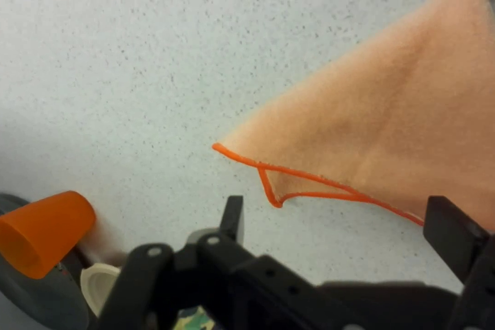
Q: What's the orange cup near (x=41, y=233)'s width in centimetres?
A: 6.7 centimeters.
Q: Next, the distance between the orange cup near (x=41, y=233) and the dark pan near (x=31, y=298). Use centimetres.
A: 27.7 centimeters.
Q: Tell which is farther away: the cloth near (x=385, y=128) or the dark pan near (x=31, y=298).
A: The dark pan.
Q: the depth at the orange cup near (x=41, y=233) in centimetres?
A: 34.2 centimeters.
